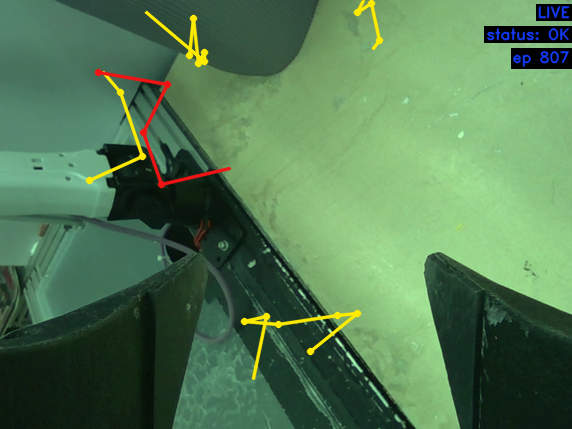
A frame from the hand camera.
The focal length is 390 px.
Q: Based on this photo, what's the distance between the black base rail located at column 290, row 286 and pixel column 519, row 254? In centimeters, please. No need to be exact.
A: 25 cm
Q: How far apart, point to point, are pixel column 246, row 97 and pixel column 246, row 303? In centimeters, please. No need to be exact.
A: 28 cm
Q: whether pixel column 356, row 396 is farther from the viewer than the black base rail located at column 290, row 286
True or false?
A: false
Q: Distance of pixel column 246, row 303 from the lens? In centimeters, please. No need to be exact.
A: 49 cm
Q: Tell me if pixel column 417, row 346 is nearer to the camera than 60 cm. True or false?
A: true
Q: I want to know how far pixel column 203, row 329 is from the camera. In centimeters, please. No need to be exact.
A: 54 cm
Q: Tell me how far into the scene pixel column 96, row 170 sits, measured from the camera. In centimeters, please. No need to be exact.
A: 43 cm
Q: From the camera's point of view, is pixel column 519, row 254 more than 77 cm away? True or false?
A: false
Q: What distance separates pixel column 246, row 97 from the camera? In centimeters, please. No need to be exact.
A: 55 cm
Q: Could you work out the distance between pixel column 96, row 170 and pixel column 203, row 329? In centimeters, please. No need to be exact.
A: 25 cm
